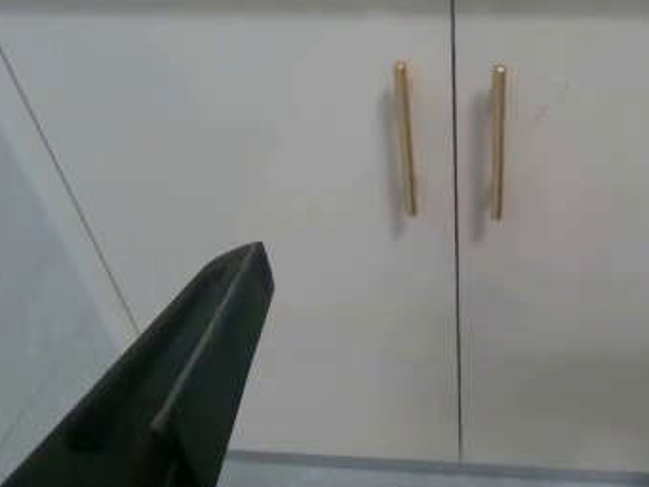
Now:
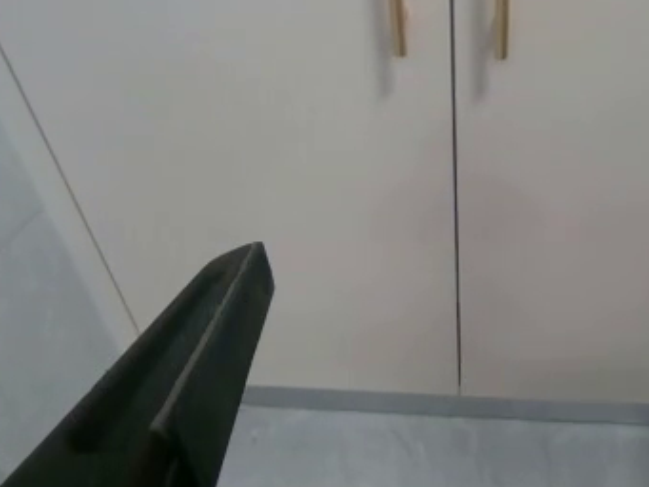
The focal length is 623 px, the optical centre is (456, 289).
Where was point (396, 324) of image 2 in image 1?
[405, 405]
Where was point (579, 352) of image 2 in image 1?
[566, 428]
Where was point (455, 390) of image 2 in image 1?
[456, 457]
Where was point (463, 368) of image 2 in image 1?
[464, 439]
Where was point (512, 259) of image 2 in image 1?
[507, 356]
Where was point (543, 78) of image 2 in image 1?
[532, 224]
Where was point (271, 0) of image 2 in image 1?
[301, 164]
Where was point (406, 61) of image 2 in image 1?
[416, 217]
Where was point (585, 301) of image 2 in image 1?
[571, 389]
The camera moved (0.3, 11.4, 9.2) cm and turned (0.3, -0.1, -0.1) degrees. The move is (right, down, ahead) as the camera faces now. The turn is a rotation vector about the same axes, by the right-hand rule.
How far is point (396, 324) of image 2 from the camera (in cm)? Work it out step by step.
In image 1: (405, 405)
Lens distortion: small
Without the rotation = (405, 405) rotated by (-0.3, 0.1, 0.1) degrees = (406, 408)
Disparity in y = 408 - 324 = 84 px
Pixels from centre = 408 - 289 = 119 px
Depth = (focal length · move down - pixels from centre · move ahead) / disparity = (623 · 11.4 - 119 · 9.2) / 84 = (7102.2 - 1094.8) / 84 = 6007.4 / 84 = 71.5 cm
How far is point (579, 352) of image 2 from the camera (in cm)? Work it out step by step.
In image 1: (566, 428)
Lens distortion: small
Without the rotation = (566, 428) rotated by (-0.3, 0.1, 0.1) degrees = (567, 432)
Disparity in y = 432 - 352 = 80 px
Pixels from centre = 432 - 289 = 143 px
Depth = (focal length · move down - pixels from centre · move ahead) / disparity = (623 · 11.4 - 143 · 9.2) / 80 = (7102.2 - 1315.6) / 80 = 5786.6 / 80 = 72.3 cm
